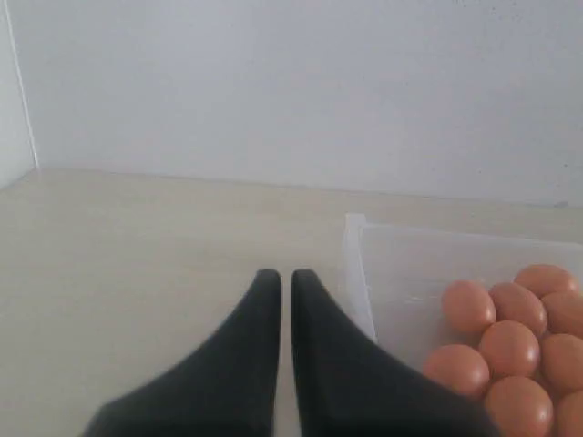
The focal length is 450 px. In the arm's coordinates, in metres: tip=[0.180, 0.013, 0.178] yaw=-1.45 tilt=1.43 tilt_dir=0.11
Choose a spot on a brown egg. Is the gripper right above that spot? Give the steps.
Brown egg: pixel (508, 345)
Where the gripper would land: below the picture
Gap right in the picture ≈ 0.170 m
Gap up in the picture ≈ 0.151 m
Picture right, in the arm's axes = (cos(yaw), sin(yaw)) = (cos(-1.45), sin(-1.45)) = (0.121, -0.993)
Picture up, in the arm's axes = (-sin(yaw), cos(yaw)) = (0.993, 0.121)
Move = gap right × picture right + gap up × picture up = 0.170 × (0.121, -0.993) + 0.151 × (0.993, 0.121) = (0.171, -0.151) m
Target = tip + move = (0.180, 0.013) + (0.171, -0.151) = (0.351, -0.138) m
Distance to move = √(0.171² + (-0.151)²) = 0.228 m
Lined up (within 0.02 m)? 0.228 ≥ 0.02, so no
